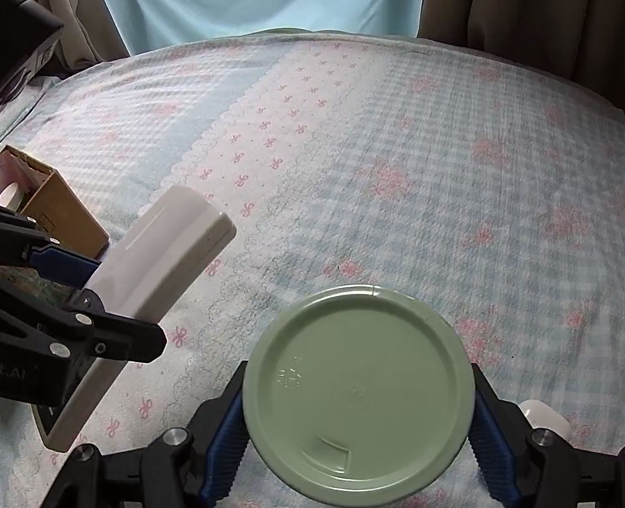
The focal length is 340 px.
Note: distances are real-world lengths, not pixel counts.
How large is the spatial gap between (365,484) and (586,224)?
300 mm

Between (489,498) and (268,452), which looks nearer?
(268,452)

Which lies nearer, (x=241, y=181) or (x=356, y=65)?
(x=241, y=181)

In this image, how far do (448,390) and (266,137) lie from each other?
33.4cm

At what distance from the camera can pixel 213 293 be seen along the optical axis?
254mm

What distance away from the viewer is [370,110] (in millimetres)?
370

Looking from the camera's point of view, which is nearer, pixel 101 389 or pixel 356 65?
pixel 101 389

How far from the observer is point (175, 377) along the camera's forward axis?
220mm

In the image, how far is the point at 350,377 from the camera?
9.3cm

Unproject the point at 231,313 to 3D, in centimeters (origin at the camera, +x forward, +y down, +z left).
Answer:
(24.1, 4.2, 5.9)

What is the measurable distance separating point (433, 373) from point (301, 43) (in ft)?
1.96

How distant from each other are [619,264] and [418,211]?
0.19 meters

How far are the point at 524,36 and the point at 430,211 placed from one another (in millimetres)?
516

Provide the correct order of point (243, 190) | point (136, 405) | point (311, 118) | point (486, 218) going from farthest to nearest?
point (311, 118) > point (243, 190) > point (486, 218) > point (136, 405)

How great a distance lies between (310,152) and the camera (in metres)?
0.33

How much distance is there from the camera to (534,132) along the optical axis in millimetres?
319

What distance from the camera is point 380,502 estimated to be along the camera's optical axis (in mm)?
71

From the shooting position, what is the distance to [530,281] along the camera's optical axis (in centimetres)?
21.6

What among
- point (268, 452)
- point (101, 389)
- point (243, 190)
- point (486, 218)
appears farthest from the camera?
point (243, 190)

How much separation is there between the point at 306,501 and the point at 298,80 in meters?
0.48

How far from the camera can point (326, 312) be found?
10.5 centimetres

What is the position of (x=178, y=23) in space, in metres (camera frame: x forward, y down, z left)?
(0.891, -0.777, 0.476)

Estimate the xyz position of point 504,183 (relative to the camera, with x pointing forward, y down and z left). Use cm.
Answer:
(27.6, -6.9, -17.5)
